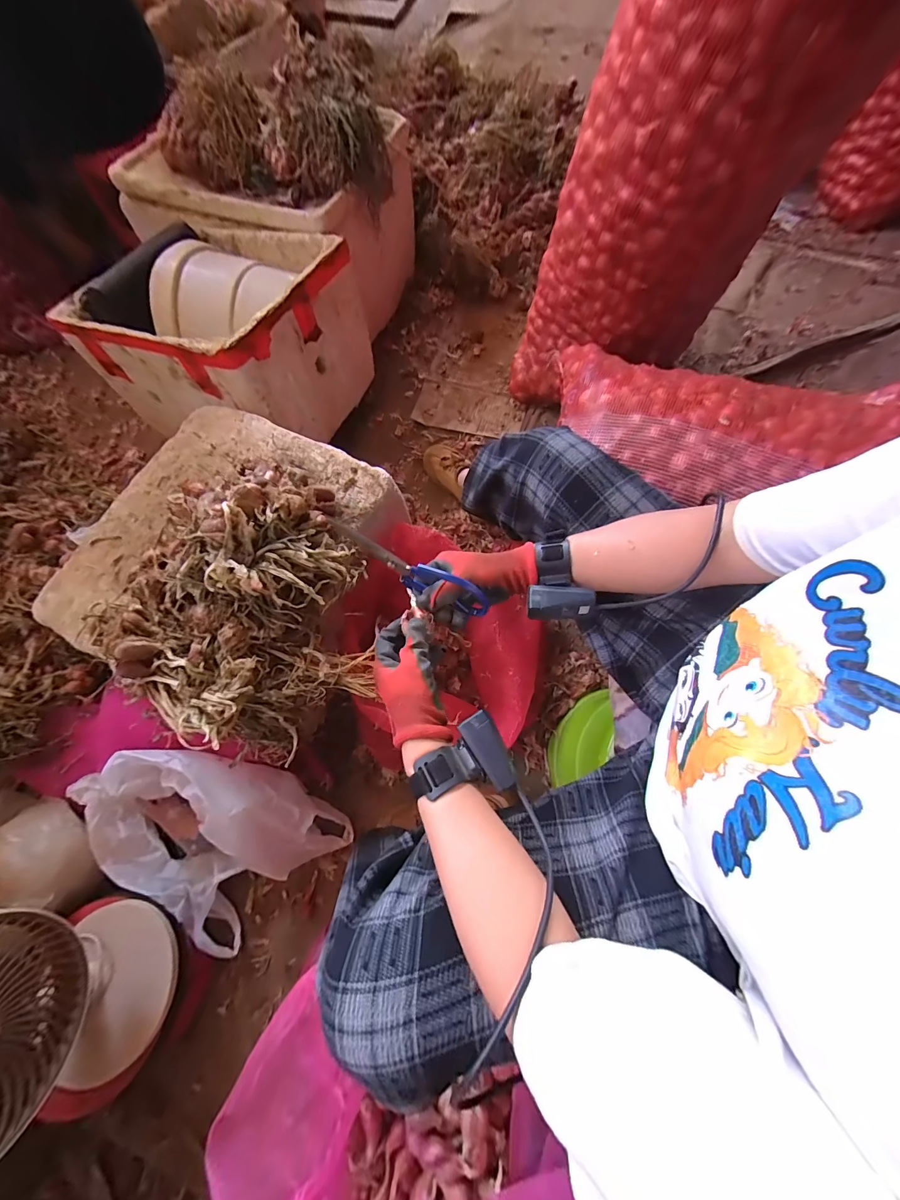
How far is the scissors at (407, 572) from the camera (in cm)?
43.3
